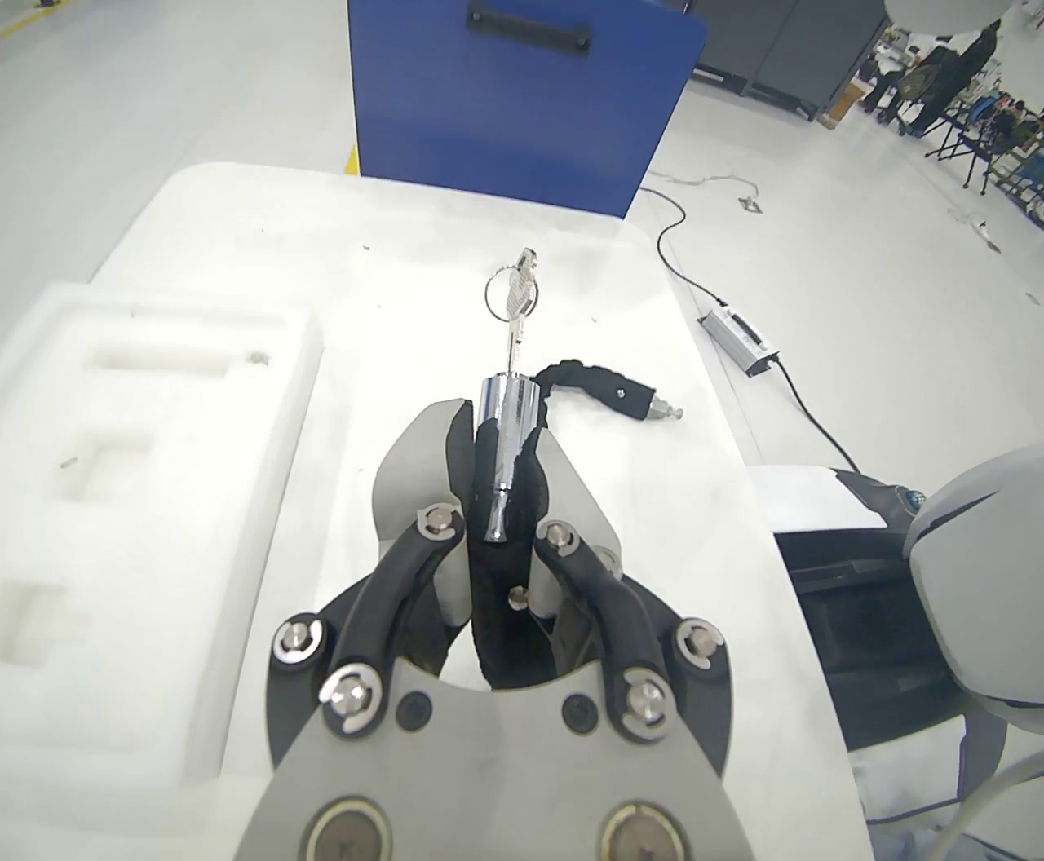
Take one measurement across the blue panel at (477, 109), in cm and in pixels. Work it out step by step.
Real span ≈ 40.9 cm
Edges: (355, 109), (674, 109)
Span in the image = 674 - 355 = 319 px
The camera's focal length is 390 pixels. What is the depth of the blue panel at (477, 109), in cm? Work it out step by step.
Depth = focal length · real span / span in the image = 390 · 40.9 / 319 = 50.0 cm
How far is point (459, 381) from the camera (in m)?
0.344
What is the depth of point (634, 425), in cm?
35.4
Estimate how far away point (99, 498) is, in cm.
21.2
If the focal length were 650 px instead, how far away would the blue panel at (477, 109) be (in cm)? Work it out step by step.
Depth = focal length · real span / span in the image = 650 · 40.9 / 319 = 83.3 cm
